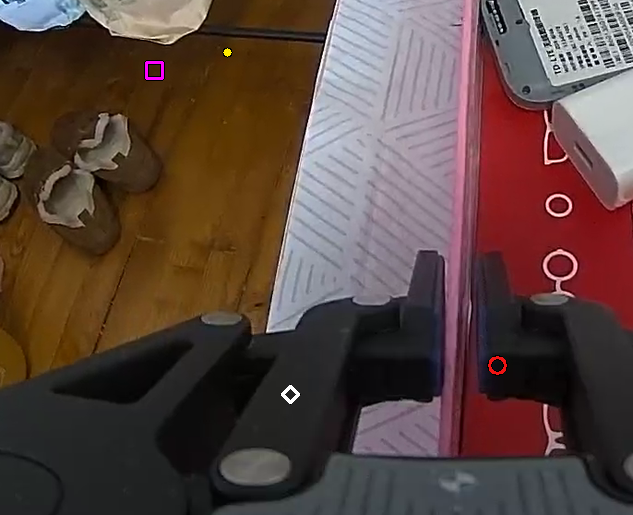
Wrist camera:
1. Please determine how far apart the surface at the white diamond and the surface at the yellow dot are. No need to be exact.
120 cm
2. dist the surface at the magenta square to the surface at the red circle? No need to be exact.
122 cm
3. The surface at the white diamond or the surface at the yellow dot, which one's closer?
the surface at the white diamond
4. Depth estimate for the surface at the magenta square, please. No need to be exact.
122 cm
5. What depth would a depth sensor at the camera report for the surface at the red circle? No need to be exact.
10 cm
